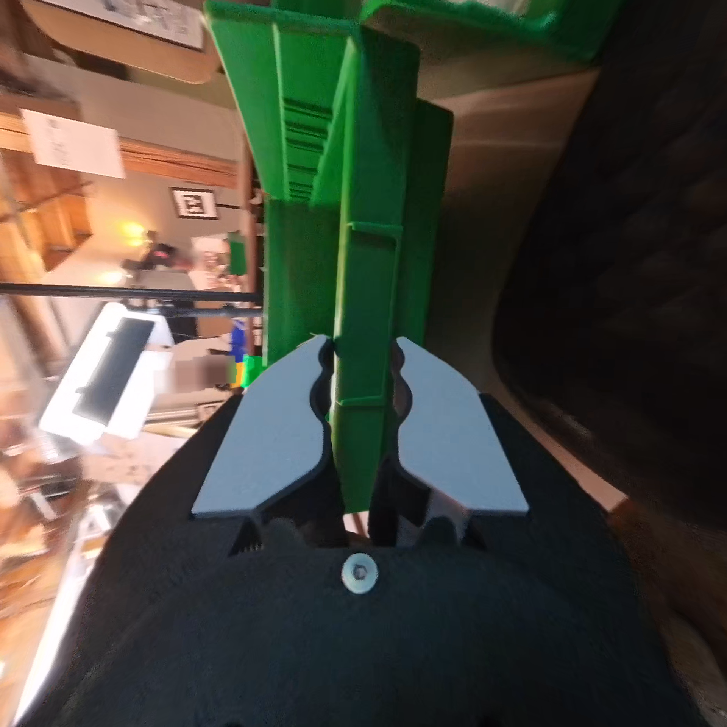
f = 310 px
the point at (440, 79) range from camera: 15 cm
the point at (527, 36) range from camera: 10 cm
measured distance the point at (31, 593) to the point at (386, 72): 549 cm
the point at (386, 72) depth: 11 cm
the point at (395, 249) or the point at (31, 593) in front: the point at (395, 249)
